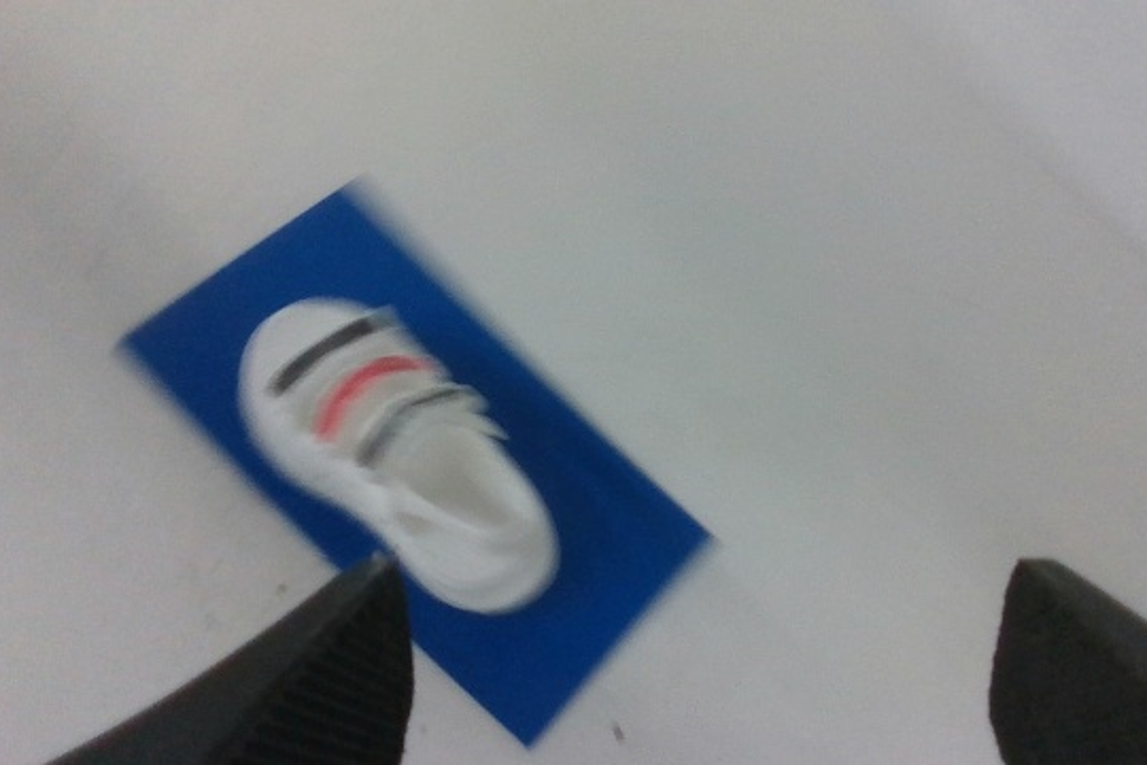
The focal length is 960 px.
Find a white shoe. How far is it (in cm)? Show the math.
Pixel: (374, 432)
Opposite edges: (261, 324), (545, 587)
Size in pixels = sqrt((545 - 261)^2 + (587 - 324)^2) = 387 px
Physical size: about 13.5 cm
Distance = focal length * physical size / size in pixels = 960 * 13.5 / 387 = 33.5 cm
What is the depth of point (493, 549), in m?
0.336
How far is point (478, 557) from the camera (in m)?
0.333
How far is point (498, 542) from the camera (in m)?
0.337
